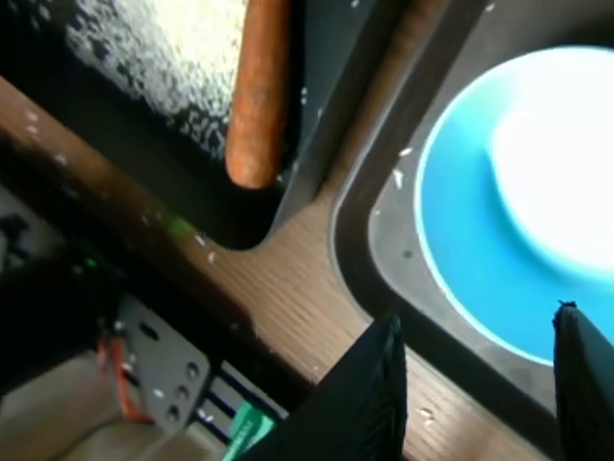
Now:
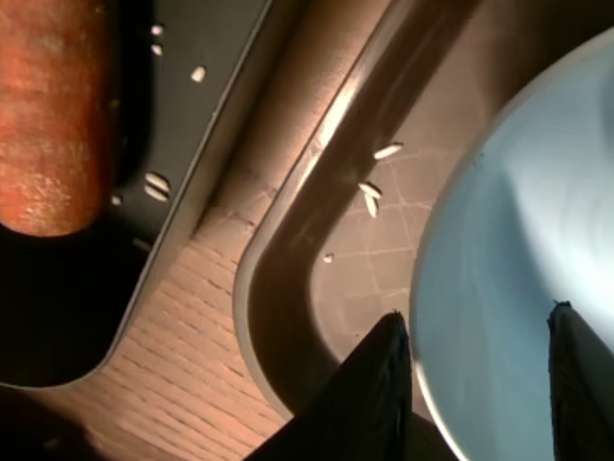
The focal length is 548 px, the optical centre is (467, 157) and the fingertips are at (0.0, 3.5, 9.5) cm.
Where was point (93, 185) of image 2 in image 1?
[269, 164]
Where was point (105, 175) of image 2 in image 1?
[275, 161]
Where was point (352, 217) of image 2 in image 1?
[389, 188]
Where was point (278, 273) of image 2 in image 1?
[350, 217]
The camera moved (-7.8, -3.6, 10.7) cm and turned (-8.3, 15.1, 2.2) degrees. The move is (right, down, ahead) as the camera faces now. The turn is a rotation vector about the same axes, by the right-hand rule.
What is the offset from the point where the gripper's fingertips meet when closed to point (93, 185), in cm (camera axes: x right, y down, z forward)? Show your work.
Same point in image 1: (269, 164)
Lens distortion: small
With the camera's turn undone = (269, 164) rotated by (8.3, -15.1, -2.2) degrees = (80, 91)
Shift in y = 91 − 185 = -94 px
Pixels from centre = 91 − 157 = -66 px
Depth = (focal length × move down − pixels from centre × move ahead) / shift = (548 × (-3.6) − (-66) × 10.7) / (-94) = (-1972.8 − (-706.2)) / (-94) = -1266.6 / (-94) = 13.5 cm
Right of the camera ≈ -9.4 cm
Down from the camera ≈ 0.7 cm
Offset = (right, down, depth) − fingertips = (-9.4, 0.7, 13.5) − (0.0, 3.5, 9.5) = (-9.4, -2.8, 4.0) cm
Between the fingers? no
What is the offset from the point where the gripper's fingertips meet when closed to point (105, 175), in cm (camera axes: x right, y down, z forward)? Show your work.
Same point in image 1: (275, 161)
Lens distortion: small
With the camera's turn undone = (275, 161) rotated by (8.3, -15.1, -2.2) degrees = (87, 87)
Shift in y = 87 − 175 = -88 px
Pixels from centre = 87 − 157 = -70 px
Depth = (focal length × move down − pixels from centre × move ahead) / shift = (548 × (-3.6) − (-70) × 10.7) / (-88) = (-1972.8 − (-749)) / (-88) = -1223.8 / (-88) = 13.9 cm
Right of the camera = (x − centre x) × depth / focal length = (105 − 467) × 13.9 / 548 = -9.2 cm
Down from the camera = (y − centre y) × depth / focal length = (175 − 157) × 13.9 / 548 = 0.5 cm
Offset = (right, down, depth) − fingertips = (-9.2, 0.5, 13.9) − (0.0, 3.5, 9.5) = (-9.2, -3.0, 4.4) cm
Between the fingers? no
